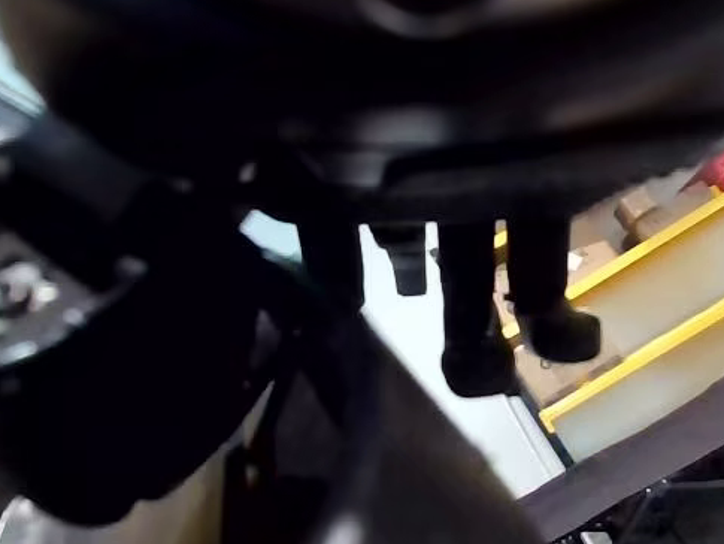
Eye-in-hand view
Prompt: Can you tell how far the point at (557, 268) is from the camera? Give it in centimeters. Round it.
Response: 11 centimeters

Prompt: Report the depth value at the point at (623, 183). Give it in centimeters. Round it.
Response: 6 centimeters

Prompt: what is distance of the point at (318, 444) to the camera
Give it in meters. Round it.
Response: 0.06 meters

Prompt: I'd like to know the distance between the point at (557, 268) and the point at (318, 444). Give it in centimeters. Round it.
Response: 8 centimeters

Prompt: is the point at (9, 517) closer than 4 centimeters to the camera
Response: No

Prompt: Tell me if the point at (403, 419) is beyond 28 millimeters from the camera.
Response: Yes

